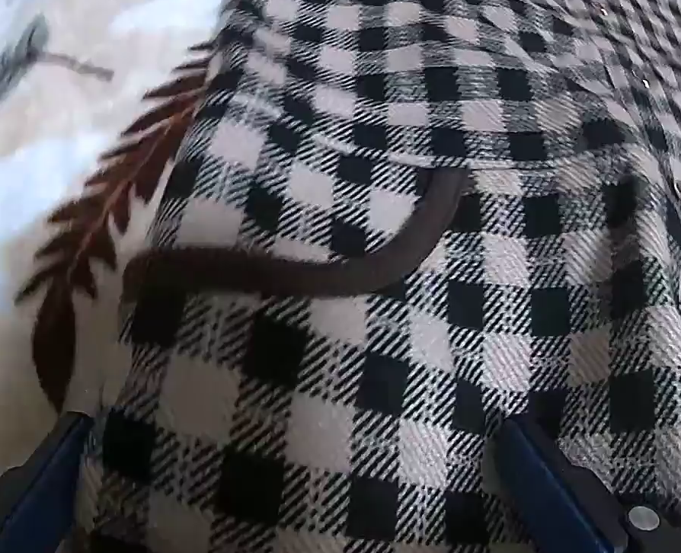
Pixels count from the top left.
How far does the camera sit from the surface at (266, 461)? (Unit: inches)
From the viewpoint of this photo, the surface at (266, 461) is 4.1 in away.
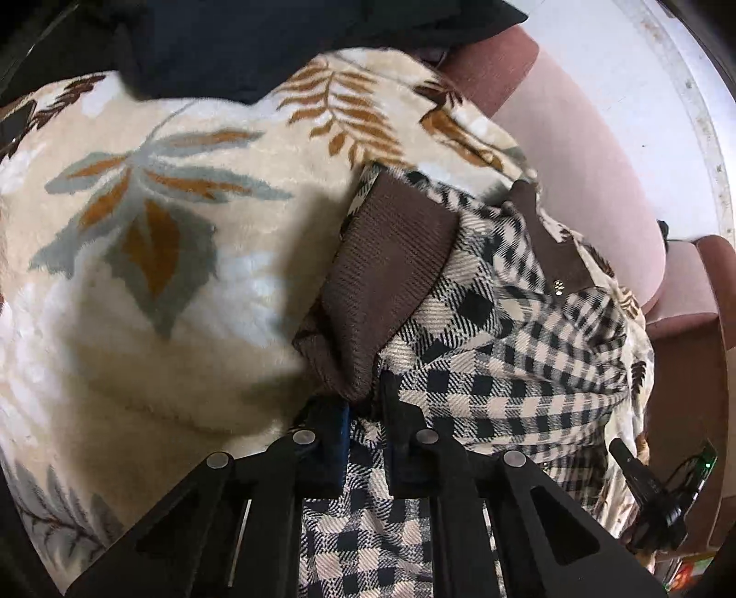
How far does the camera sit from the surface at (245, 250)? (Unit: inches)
From the viewpoint of this photo, the surface at (245, 250) is 4.9 in away.
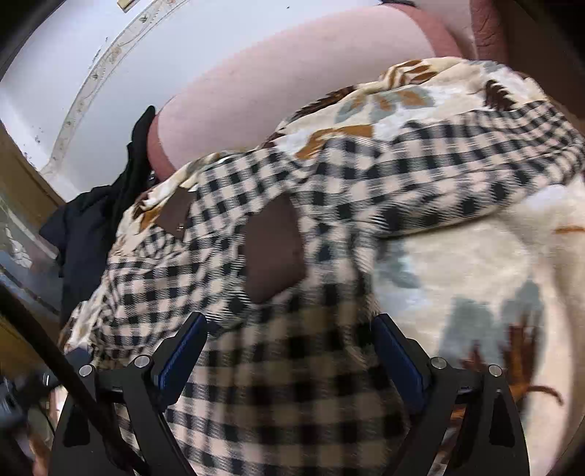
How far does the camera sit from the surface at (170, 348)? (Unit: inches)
From the viewpoint of this photo, the surface at (170, 348) is 3.1 in away.
